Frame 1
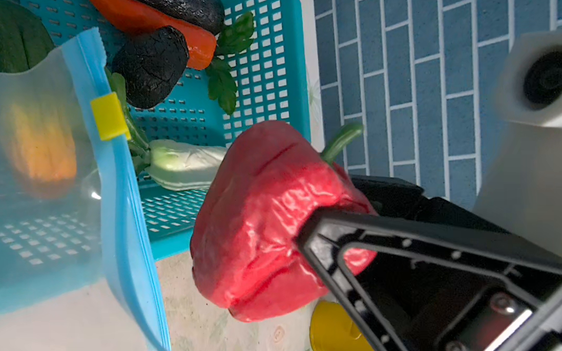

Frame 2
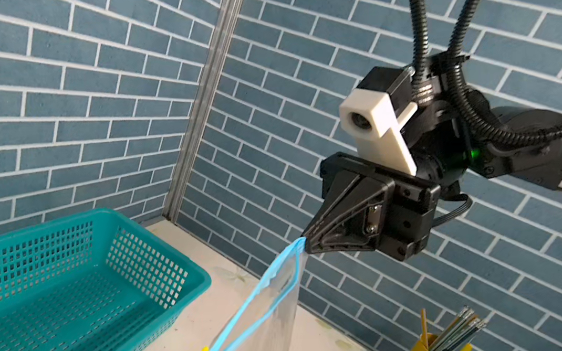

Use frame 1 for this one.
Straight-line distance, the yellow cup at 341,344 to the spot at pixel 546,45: 0.523m.
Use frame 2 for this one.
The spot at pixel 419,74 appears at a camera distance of 0.361m.
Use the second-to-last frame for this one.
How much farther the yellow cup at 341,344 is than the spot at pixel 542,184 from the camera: 0.423m.
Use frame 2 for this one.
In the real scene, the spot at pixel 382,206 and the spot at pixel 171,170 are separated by 0.700m, point to point.
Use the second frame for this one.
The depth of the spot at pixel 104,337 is 0.480m.
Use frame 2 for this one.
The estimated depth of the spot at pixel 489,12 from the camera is 0.741m.
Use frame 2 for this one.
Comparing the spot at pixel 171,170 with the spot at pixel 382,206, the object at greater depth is the spot at pixel 171,170.
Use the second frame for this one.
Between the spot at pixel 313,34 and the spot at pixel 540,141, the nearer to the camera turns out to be the spot at pixel 540,141.
